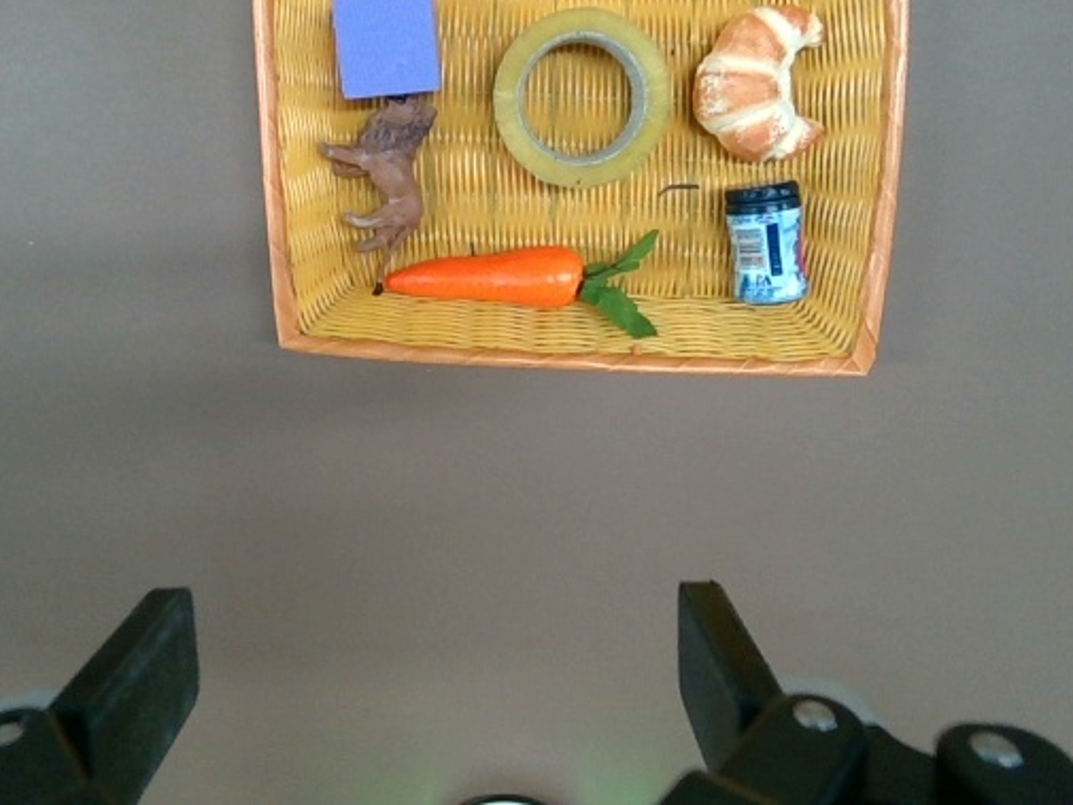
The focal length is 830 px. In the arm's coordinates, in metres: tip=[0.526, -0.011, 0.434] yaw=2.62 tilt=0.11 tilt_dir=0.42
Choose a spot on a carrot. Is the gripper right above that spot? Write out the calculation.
Carrot: at (538, 275)
Spot straight below the gripper: (508, 266)
Error right in the picture ~ 0.021 m
Error up in the picture ~ -0.005 m
Picture right, in the arm's axes = (cos(yaw), sin(yaw)) = (cos(2.62), sin(2.62)) = (-0.867, 0.498)
Picture up, in the arm's axes = (-sin(yaw), cos(yaw)) = (-0.498, -0.867)
Move = error right * picture right + error up * picture up = 0.021 * (-0.867, 0.498) + (-0.005) * (-0.498, -0.867) = (-0.016, 0.015) m
Goal = tip + move = (0.526, -0.011) + (-0.016, 0.015) = (0.510, 0.004) m
Distance to move = sqrt((-0.016)**2 + 0.015**2) = 0.022 m
Lined up (within 0.02 m)? 0.022 >= 0.02, so no
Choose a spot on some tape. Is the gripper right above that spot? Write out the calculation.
Tape: at (595, 28)
Spot straight below the gripper: (508, 266)
Error right in the picture ~ 0.057 m
Error up in the picture ~ 0.153 m
Picture right, in the arm's axes = (cos(yaw), sin(yaw)) = (cos(2.62), sin(2.62)) = (-0.867, 0.498)
Picture up, in the arm's axes = (-sin(yaw), cos(yaw)) = (-0.498, -0.867)
Move = error right * picture right + error up * picture up = 0.057 * (-0.867, 0.498) + 0.153 * (-0.498, -0.867) = (-0.126, -0.104) m
Goal = tip + move = (0.526, -0.011) + (-0.126, -0.104) = (0.400, -0.115) m
Distance to move = sqrt((-0.126)**2 + (-0.104)**2) = 0.163 m
Lined up (within 0.02 m)? 0.163 >= 0.02, so no
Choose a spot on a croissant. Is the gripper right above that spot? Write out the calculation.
Croissant: at (740, 94)
Spot straight below the gripper: (508, 266)
Error right in the picture ~ 0.148 m
Error up in the picture ~ 0.112 m
Picture right, in the arm's axes = (cos(yaw), sin(yaw)) = (cos(2.62), sin(2.62)) = (-0.867, 0.498)
Picture up, in the arm's axes = (-sin(yaw), cos(yaw)) = (-0.498, -0.867)
Move = error right * picture right + error up * picture up = 0.148 * (-0.867, 0.498) + 0.112 * (-0.498, -0.867) = (-0.184, -0.023) m
Goal = tip + move = (0.526, -0.011) + (-0.184, -0.023) = (0.342, -0.034) m
Distance to move = sqrt((-0.184)**2 + (-0.023)**2) = 0.185 m
Lined up (within 0.02 m)? 0.185 >= 0.02, so no
